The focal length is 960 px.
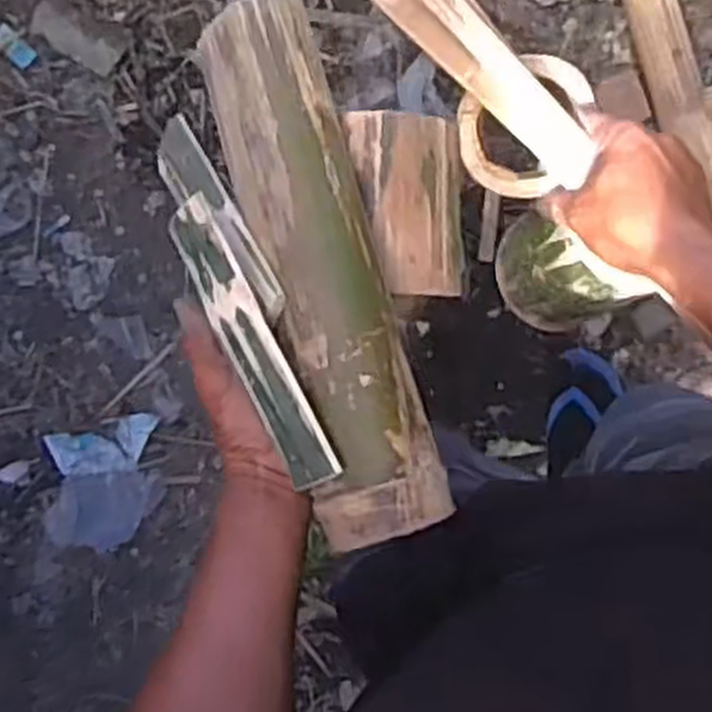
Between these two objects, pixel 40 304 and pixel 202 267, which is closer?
pixel 202 267

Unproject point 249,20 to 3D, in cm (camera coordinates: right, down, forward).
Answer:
(-6.0, -18.9, 53.8)

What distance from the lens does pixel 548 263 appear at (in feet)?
2.114

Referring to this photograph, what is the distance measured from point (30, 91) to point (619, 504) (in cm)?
137.0

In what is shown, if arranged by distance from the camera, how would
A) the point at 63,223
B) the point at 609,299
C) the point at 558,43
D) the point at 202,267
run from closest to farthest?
the point at 202,267, the point at 609,299, the point at 558,43, the point at 63,223

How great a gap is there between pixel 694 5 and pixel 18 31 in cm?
112.5

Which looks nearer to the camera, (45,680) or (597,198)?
(597,198)

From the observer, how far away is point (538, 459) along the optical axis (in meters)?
1.420

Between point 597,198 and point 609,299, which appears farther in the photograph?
point 609,299

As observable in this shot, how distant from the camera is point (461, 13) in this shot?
52.9 cm

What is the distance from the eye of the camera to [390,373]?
1.686ft

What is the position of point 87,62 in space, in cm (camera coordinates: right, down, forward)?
(-45.0, -49.3, 160.2)

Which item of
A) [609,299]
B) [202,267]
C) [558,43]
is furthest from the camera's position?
[558,43]

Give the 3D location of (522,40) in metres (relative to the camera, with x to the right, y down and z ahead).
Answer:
(0.261, -0.495, 1.491)

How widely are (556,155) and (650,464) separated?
0.894 ft

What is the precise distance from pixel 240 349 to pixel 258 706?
180mm

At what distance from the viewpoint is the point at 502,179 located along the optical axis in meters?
0.617

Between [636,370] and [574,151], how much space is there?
892 mm

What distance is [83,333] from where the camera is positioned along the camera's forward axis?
5.205ft

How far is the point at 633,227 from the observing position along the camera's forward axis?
20.13 inches

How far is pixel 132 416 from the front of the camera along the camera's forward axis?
1575 mm

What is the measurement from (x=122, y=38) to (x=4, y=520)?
81.8 cm

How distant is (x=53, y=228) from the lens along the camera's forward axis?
1.619 metres
